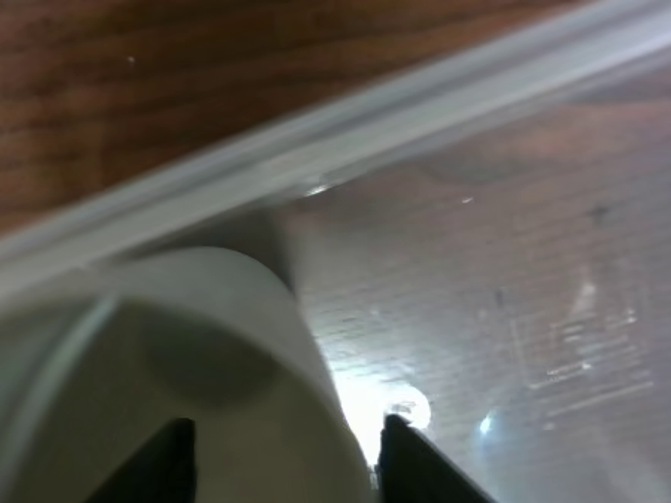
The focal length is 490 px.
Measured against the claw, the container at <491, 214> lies right.
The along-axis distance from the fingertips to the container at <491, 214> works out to 7.0 cm.
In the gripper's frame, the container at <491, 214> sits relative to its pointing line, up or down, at 2.2 cm up.
